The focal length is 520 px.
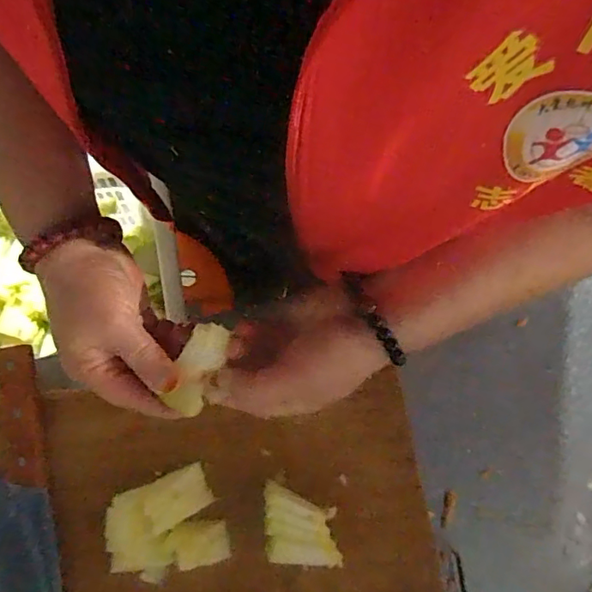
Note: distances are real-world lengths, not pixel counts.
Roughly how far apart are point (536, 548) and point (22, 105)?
1.673ft

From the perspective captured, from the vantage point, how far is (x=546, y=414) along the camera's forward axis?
1.590ft

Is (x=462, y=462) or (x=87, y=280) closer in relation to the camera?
(x=87, y=280)

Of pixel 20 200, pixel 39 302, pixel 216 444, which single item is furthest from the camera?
pixel 39 302

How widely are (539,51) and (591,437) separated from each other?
422 millimetres

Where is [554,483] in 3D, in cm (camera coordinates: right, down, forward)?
(22.1, 16.5, 46.9)

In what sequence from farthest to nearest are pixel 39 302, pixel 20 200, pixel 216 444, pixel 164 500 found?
pixel 39 302
pixel 216 444
pixel 164 500
pixel 20 200

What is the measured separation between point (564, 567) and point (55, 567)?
0.43 metres

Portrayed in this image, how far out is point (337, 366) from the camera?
0.32 meters

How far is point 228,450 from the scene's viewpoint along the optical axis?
0.44m

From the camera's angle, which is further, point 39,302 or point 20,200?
point 39,302

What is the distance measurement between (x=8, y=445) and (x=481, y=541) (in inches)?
16.01

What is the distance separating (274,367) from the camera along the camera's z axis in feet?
1.07

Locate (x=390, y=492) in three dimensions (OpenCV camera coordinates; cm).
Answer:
(7.6, 16.3, 43.1)

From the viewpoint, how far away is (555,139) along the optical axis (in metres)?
0.17

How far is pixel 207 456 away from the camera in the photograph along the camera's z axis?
43.1 centimetres

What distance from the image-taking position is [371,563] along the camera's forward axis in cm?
41.7

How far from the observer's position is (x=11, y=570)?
1.296ft

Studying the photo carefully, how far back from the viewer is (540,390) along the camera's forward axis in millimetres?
488

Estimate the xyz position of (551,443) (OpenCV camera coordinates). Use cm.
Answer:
(22.2, 13.2, 47.9)

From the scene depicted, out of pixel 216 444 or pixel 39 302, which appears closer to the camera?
pixel 216 444

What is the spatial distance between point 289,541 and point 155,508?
10.7cm

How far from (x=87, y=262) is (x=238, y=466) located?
0.747ft
